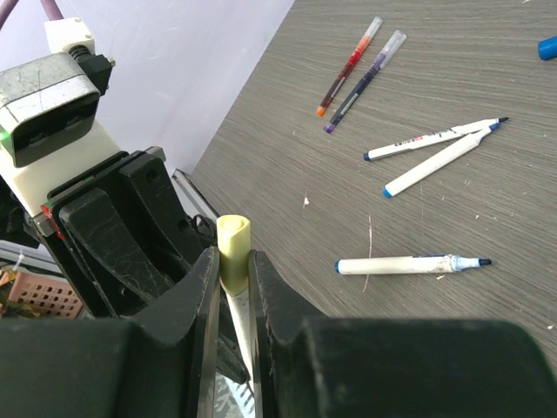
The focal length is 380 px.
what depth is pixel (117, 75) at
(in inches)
25.1

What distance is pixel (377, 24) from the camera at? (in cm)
49.3

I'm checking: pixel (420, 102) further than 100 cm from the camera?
No

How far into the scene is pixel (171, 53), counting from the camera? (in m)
0.668

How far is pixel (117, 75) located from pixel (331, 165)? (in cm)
42.8

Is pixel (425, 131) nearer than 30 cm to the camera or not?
No

